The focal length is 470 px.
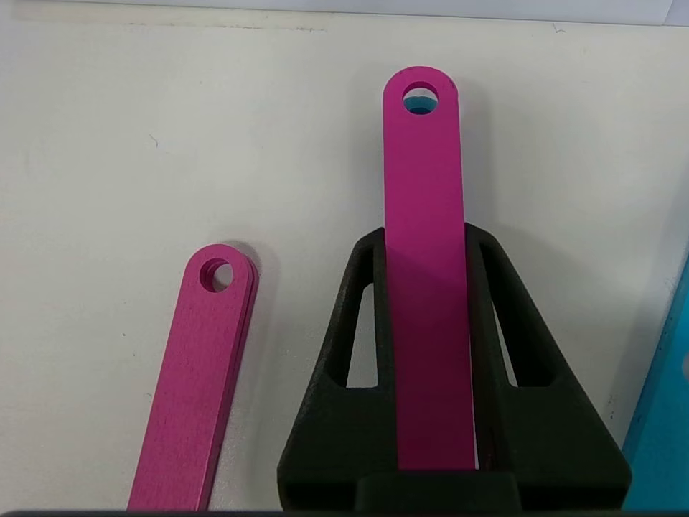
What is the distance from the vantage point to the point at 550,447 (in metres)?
0.069

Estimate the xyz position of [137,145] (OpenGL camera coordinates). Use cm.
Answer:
(-6.0, 3.3, -14.1)

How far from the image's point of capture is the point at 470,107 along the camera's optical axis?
0.129 metres

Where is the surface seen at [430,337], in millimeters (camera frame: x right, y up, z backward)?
(20, -19, -108)

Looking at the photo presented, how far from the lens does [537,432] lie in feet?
0.235

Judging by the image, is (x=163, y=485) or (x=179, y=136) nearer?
(x=163, y=485)

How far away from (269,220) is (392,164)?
1.52 inches

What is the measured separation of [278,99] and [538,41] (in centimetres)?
7.7

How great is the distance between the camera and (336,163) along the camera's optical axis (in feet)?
0.431

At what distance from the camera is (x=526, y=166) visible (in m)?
0.123

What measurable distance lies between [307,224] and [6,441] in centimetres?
9.9

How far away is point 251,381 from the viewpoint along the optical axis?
0.408 ft

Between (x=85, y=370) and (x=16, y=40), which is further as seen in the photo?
(x=16, y=40)

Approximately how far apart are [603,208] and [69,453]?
0.510 feet

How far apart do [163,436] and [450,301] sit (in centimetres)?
7.7

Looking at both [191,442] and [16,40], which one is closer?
[191,442]

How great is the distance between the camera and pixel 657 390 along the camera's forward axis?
4.04 inches

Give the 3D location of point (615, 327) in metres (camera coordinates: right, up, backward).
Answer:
(0.069, -0.018, -0.113)

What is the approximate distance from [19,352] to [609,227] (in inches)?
6.42

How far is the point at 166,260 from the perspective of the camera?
0.439 feet

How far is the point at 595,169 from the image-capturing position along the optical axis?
120 millimetres
